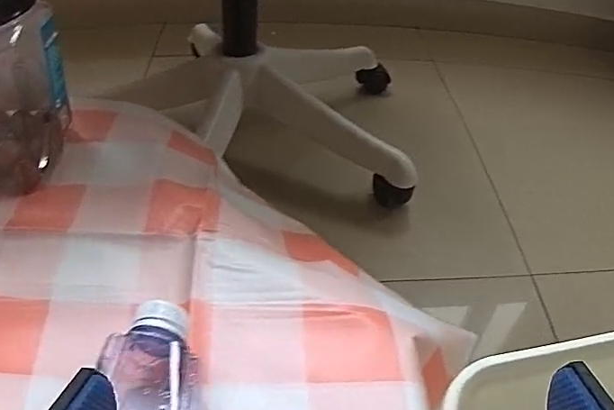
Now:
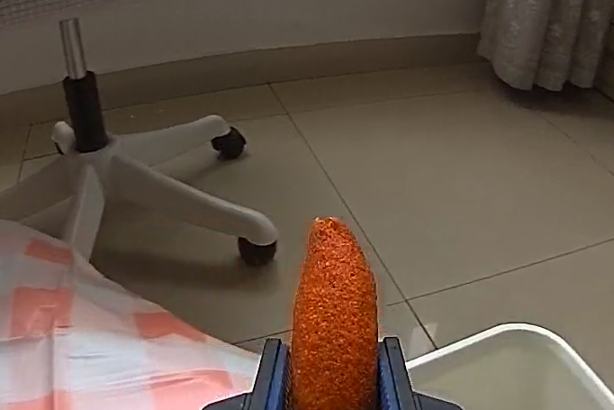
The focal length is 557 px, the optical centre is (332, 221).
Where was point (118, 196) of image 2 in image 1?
[257, 109]
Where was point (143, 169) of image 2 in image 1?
[291, 86]
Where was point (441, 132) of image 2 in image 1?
[583, 114]
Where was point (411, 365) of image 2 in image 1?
[577, 344]
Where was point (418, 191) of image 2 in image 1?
[555, 168]
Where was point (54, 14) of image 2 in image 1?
out of view
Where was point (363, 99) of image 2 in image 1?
[509, 64]
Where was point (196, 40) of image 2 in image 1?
out of view
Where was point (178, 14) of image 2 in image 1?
out of view
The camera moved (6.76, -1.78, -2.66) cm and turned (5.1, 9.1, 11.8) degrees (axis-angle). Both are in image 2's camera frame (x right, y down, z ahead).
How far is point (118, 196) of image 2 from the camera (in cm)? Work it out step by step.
Same point in image 1: (257, 109)
Lens distortion: too large to triangulate
Estimated depth ≈ 78.5 cm
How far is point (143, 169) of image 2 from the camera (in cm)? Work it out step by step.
Same point in image 1: (291, 86)
Lens distortion: too large to triangulate
Estimated depth ≈ 77.9 cm
